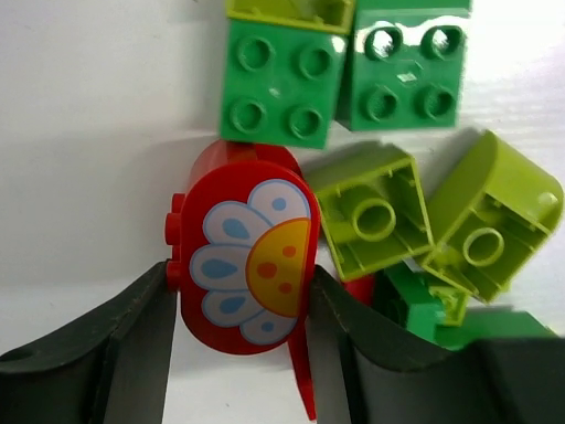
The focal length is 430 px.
Input: Would you say the point at (247, 181) lies more than 50 millimetres from where the camera is?
Output: yes
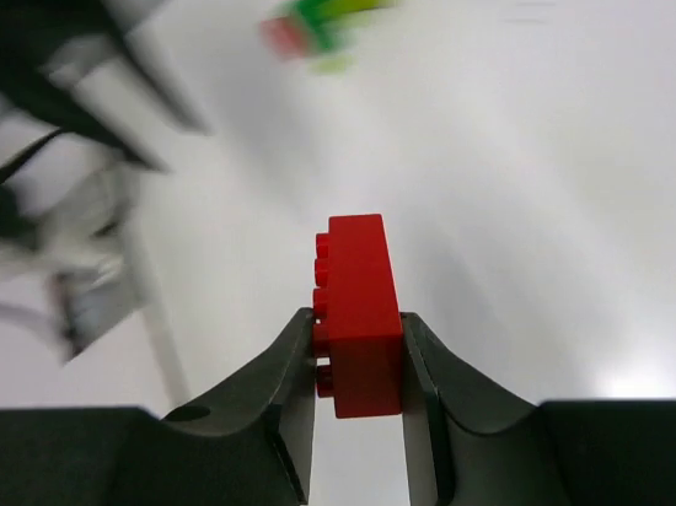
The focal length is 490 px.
Input: Would you say the point at (444, 227) lies more than 200 millimetres from where the camera is?
Output: yes
